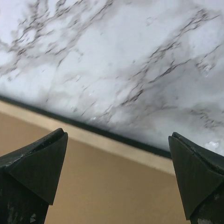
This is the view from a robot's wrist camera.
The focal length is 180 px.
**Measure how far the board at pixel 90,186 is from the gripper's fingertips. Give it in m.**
about 0.126 m

